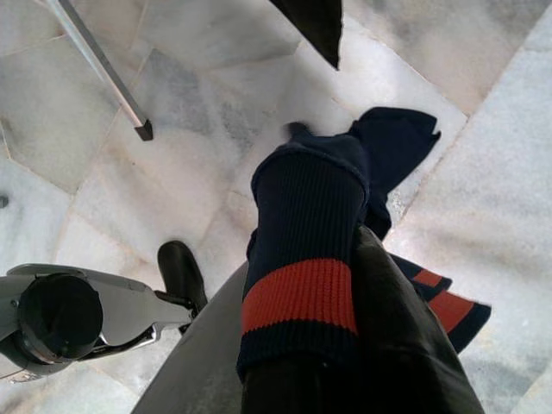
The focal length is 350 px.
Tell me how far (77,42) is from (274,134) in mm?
323

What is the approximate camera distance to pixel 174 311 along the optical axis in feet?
1.700

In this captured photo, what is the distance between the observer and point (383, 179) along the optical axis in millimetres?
590

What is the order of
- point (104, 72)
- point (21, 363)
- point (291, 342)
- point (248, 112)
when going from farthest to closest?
point (248, 112) → point (104, 72) → point (21, 363) → point (291, 342)

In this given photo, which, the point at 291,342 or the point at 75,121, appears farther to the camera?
the point at 75,121

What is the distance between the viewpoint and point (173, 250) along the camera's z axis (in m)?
0.635

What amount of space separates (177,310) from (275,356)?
0.494m

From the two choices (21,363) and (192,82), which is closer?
(21,363)

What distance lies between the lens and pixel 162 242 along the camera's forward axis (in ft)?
2.156

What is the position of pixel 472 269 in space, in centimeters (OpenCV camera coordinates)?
(33.2, 11.5, 58.9)

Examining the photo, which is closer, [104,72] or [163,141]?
[104,72]

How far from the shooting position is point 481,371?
1.967 ft

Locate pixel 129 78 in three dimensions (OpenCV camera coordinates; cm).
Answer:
(-27.2, -22.7, 64.1)

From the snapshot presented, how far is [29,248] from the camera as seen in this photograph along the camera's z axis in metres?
0.705

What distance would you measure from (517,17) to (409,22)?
16.5 centimetres

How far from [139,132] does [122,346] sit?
0.376 metres

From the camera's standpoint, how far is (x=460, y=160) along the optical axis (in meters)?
0.576

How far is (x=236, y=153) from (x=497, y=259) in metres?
0.481

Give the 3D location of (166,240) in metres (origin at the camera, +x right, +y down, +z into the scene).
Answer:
(-0.209, 0.072, 0.656)

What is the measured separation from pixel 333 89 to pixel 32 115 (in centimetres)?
58.1

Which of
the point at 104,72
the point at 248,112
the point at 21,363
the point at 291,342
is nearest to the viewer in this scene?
the point at 291,342

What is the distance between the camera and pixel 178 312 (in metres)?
0.532

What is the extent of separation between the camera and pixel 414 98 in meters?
0.577
